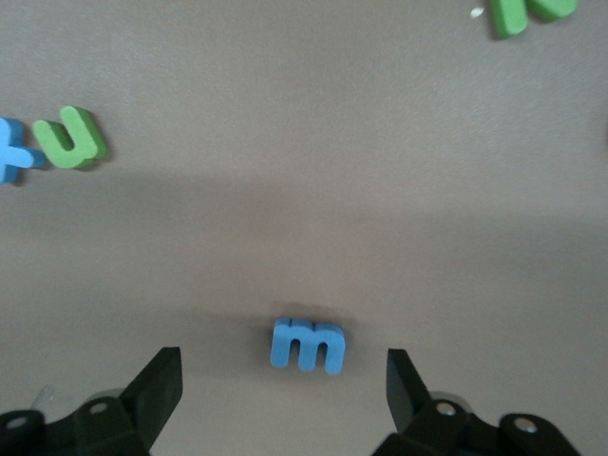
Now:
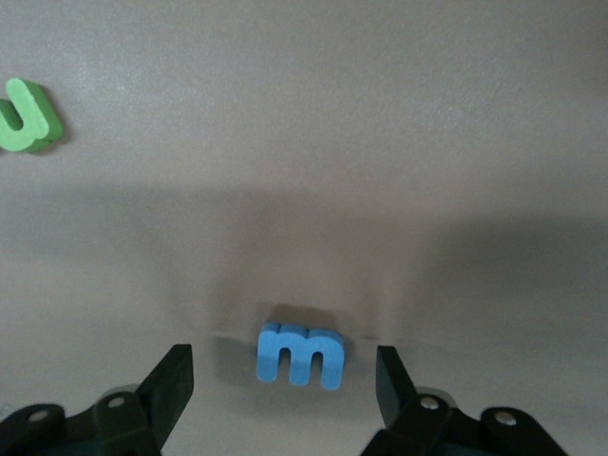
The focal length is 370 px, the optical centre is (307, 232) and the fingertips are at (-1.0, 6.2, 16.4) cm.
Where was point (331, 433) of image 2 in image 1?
[331, 410]
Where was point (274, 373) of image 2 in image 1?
[285, 360]
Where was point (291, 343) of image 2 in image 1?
[300, 335]
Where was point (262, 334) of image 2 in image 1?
[276, 328]
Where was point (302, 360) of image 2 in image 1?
[310, 350]
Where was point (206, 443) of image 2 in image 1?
[223, 416]
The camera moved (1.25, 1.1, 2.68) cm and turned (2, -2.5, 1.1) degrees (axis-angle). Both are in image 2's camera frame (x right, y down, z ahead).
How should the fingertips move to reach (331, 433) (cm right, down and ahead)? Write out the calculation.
Same point in image 1: (331, 410)
Lens distortion: small
With the camera's turn undone = (331, 410) rotated by (-2, 2.5, -1.1) degrees = (351, 426)
Shift in x = 351 - 331 = 20 px
Pixels from centre = 351 - 307 = 44 px
Depth = (focal length * move right - pixels from centre * move ahead) / shift = (370 * 1.25 - 44 * 2.68) / 20 = (462.5 - 117.92) / 20 = 344.58 / 20 = 17.2 cm
Right of the camera ~ 1.1 cm
Down from the camera ~ 9.5 cm
Offset = (right, down, depth) - fingertips = (1.1, 9.5, 17.2) - (-1.0, 6.2, 16.4) = (2.1, 3.3, 0.8) cm
Between the fingers? no
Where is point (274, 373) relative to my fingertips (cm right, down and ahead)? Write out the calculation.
Same point in image 1: (285, 360)
Lens distortion: small
With the camera's turn undone = (285, 360) rotated by (-2, 2.5, -1.1) degrees = (304, 375)
Shift in x = 304 - 274 = 30 px
Pixels from centre = 304 - 307 = -3 px
Depth = (focal length * move right - pixels from centre * move ahead) / shift = (370 * 1.25 - (-3) * 2.68) / 30 = (462.5 - (-8.04)) / 30 = 470.54 / 30 = 15.7 cm
Right of the camera = (x - centre x) * depth / focal length = (274 - 307) * 15.7 / 370 = -1.4 cm
Down from the camera = (y - centre y) * depth / focal length = (373 - 232) * 15.7 / 370 = 6.0 cm
Offset = (right, down, depth) - fingertips = (-1.4, 6.0, 15.7) - (-1.0, 6.2, 16.4) = (-0.4, -0.2, -0.7) cm
Between the fingers? yes
